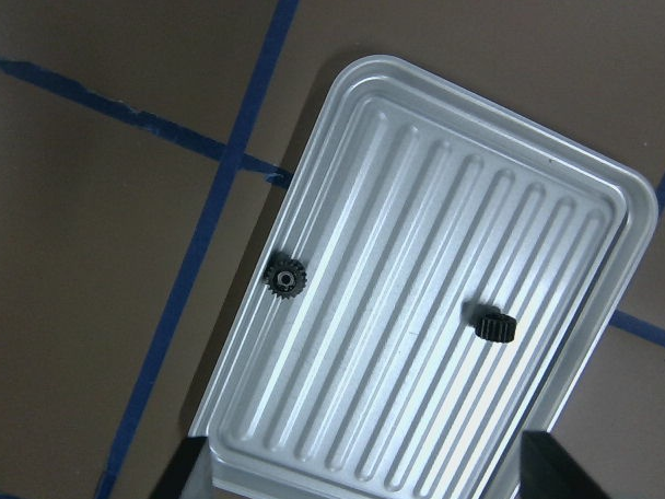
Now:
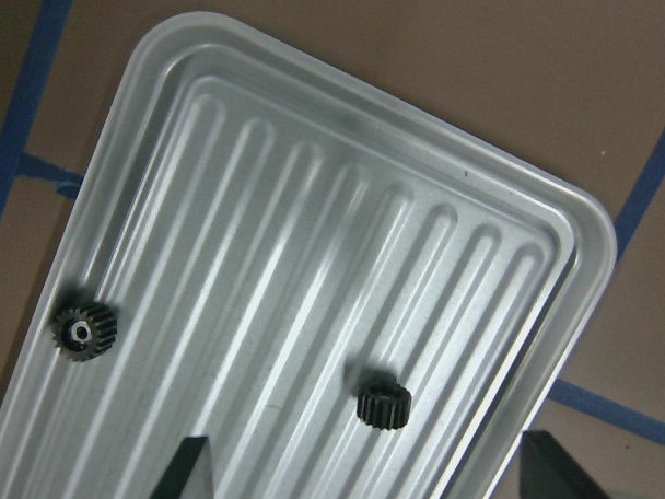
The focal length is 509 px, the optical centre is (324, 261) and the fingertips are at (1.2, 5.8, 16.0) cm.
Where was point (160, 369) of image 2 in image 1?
[333, 306]
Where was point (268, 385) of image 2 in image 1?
[409, 317]
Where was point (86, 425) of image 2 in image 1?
[279, 348]
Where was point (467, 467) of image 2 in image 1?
[551, 376]
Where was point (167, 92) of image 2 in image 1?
[345, 110]
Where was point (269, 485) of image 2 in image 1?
[408, 391]
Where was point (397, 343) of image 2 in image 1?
[502, 284]
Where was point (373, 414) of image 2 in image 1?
[492, 332]
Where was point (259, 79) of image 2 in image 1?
[410, 98]
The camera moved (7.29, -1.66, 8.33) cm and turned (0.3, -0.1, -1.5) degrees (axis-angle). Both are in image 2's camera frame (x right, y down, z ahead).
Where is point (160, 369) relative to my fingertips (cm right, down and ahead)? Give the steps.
Same point in image 1: (333, 306)
Lens distortion: small
Corrected for the turn = (333, 306) rotated by (-0.3, 0.1, 1.5) degrees = (333, 309)
Parallax in x = 333 - 160 = 173 px
Pixels from centre = 333 - 324 = 9 px
Depth = (focal length * move right - pixels from centre * move ahead) / parallax = (509 * 7.29 - 9 * 8.33) / 173 = (3710.61 - 74.97) / 173 = 3635.64 / 173 = 21.0 cm
Right of the camera = (x - centre x) * depth / focal length = (160 - 324) * 21.0 / 509 = -6.8 cm
Down from the camera = (y - centre y) * depth / focal length = (369 - 261) * 21.0 / 509 = 4.5 cm
From the fingertips = (right, down, depth) - fingertips = (-6.8, 4.5, 21.0) - (1.2, 5.8, 16.0) = (-8.0, -1.3, 5.0) cm
Between the fingers? no
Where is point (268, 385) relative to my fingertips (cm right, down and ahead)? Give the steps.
Same point in image 1: (409, 317)
Lens distortion: small
Corrected for the turn = (409, 317) rotated by (-0.3, 0.1, 1.5) degrees = (408, 322)
Parallax in x = 408 - 268 = 140 px
Pixels from centre = 408 - 324 = 84 px
Depth = (focal length * move right - pixels from centre * move ahead) / parallax = (509 * 7.29 - 84 * 8.33) / 140 = (3710.61 - 699.72) / 140 = 3010.89 / 140 = 21.5 cm
Right of the camera = (x - centre x) * depth / focal length = (268 - 324) * 21.5 / 509 = -2.4 cm
Down from the camera = (y - centre y) * depth / focal length = (385 - 261) * 21.5 / 509 = 5.2 cm
From the fingertips = (right, down, depth) - fingertips = (-2.4, 5.2, 21.5) - (1.2, 5.8, 16.0) = (-3.6, -0.6, 5.5) cm
Between the fingers? no
